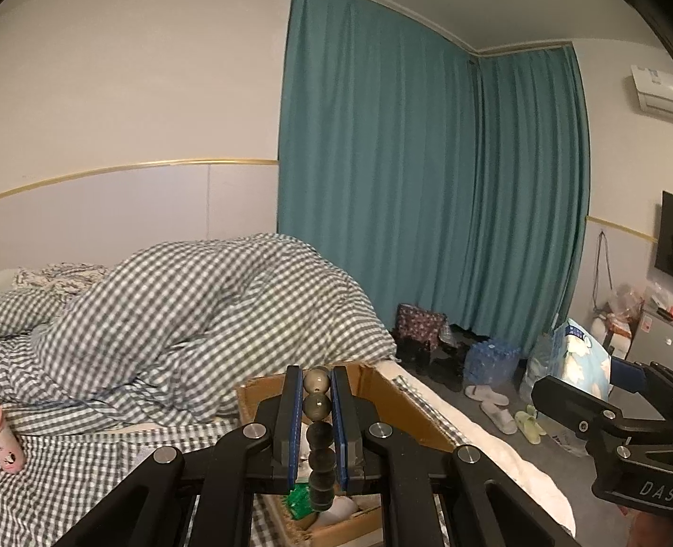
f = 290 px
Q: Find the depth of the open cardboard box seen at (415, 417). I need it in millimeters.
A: Its depth is about 370 mm.
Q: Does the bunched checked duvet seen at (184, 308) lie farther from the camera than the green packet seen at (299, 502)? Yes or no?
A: Yes
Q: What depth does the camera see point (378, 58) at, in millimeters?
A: About 1420 mm from the camera.
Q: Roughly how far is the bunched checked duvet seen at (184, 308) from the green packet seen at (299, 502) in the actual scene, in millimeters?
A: Best guess: 382 mm.
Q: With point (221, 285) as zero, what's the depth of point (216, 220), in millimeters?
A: Point (216, 220) sits 704 mm further back.
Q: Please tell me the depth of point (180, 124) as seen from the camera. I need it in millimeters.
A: I'd say 1041 mm.
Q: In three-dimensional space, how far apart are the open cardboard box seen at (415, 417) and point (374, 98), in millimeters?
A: It comes to 1672 mm.
